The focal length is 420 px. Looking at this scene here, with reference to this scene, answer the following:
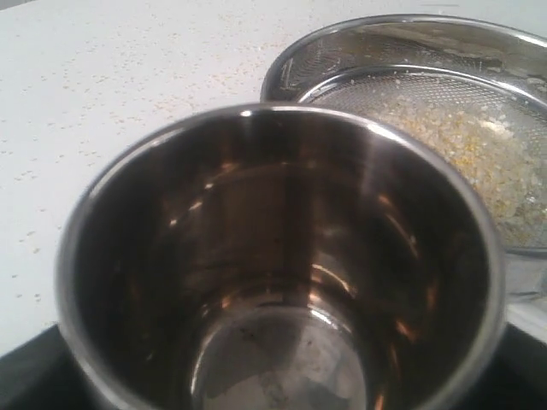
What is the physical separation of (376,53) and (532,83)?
0.107 metres

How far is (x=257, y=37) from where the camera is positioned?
0.381 m

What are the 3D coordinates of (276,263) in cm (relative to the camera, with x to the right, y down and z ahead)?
(0.1, 2.5, 13.7)

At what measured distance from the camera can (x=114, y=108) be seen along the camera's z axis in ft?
1.041

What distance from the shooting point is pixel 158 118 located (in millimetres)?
308

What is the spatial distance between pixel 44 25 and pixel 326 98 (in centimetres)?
28.8

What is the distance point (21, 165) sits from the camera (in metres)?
0.280

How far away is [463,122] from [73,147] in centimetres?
25.1

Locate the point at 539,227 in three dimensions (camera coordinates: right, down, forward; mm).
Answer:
(139, 22, 221)

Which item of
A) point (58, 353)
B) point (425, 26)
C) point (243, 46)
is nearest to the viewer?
point (58, 353)

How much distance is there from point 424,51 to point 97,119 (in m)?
0.246

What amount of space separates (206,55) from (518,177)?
255 millimetres

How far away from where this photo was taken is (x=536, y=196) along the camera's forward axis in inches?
9.02

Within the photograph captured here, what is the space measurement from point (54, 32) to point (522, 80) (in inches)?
15.53

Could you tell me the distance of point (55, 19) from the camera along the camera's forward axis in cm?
41.0

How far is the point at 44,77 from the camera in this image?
34.5 cm

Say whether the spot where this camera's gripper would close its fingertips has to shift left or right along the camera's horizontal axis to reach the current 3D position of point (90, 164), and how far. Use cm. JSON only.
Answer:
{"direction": "left", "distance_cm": 12.2}

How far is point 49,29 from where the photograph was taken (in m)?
0.396

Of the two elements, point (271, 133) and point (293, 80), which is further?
point (293, 80)

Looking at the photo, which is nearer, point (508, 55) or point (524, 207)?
point (524, 207)

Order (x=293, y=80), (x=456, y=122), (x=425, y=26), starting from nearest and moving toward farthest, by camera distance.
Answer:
(x=456, y=122) < (x=293, y=80) < (x=425, y=26)

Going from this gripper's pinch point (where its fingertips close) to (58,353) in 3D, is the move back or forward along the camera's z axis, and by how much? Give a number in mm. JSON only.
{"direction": "back", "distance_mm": 53}

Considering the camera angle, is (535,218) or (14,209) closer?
(535,218)

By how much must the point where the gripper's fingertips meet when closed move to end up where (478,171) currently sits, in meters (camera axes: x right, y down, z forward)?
(0.108, -0.040, 0.107)

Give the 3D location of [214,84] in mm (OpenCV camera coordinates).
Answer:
(-46, -81, 335)

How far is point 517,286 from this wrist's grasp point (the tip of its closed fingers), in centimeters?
11.9

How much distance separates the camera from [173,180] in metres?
0.104
